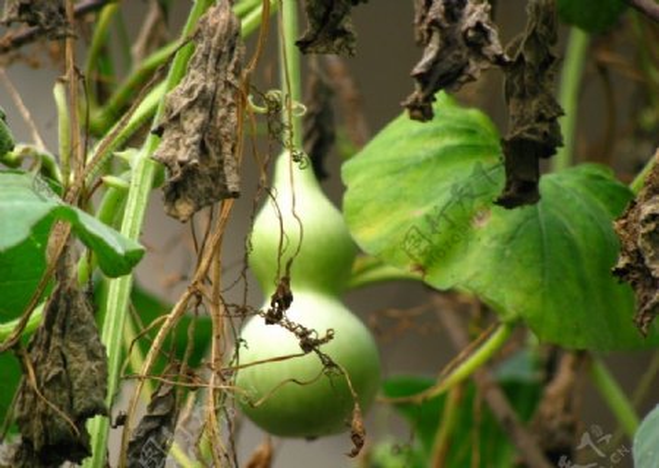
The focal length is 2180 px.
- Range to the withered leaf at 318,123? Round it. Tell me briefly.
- It's 51 inches away.
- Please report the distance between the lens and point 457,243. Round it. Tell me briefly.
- Point 457,243 sits about 47 inches away.
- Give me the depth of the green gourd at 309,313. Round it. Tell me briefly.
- Maybe 46 inches.
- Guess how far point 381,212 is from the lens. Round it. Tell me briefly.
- About 47 inches from the camera.
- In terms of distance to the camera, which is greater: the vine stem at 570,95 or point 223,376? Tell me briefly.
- It's the vine stem at 570,95.
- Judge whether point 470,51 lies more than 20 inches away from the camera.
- yes
